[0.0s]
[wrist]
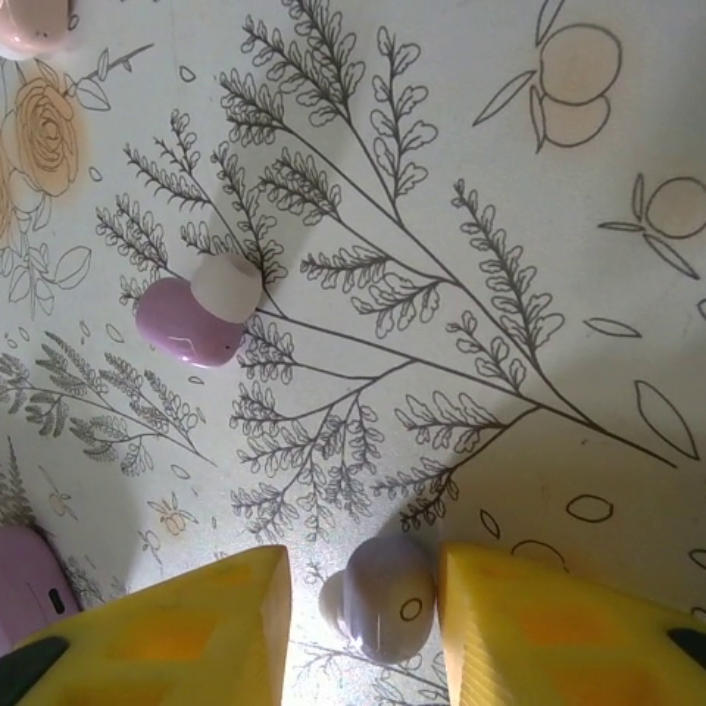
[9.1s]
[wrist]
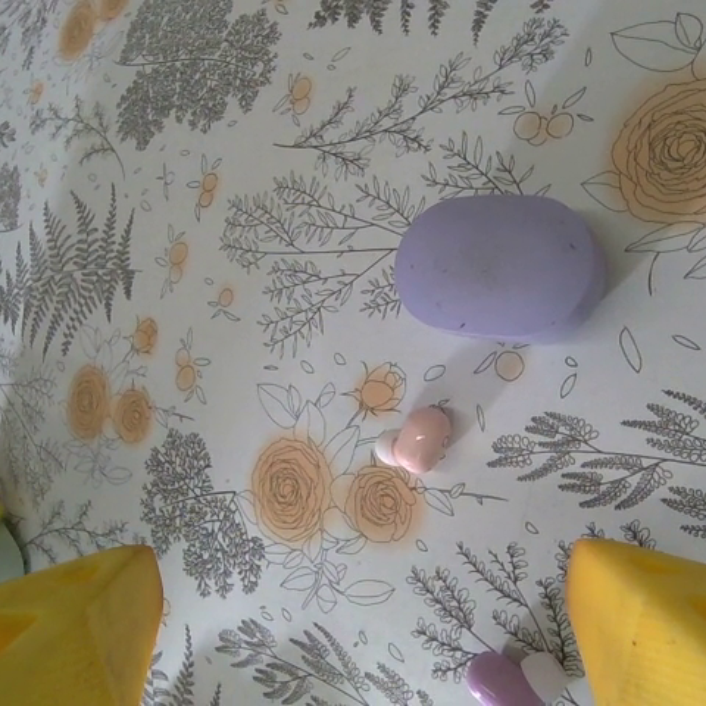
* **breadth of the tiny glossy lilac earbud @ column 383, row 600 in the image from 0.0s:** 1.7 centimeters
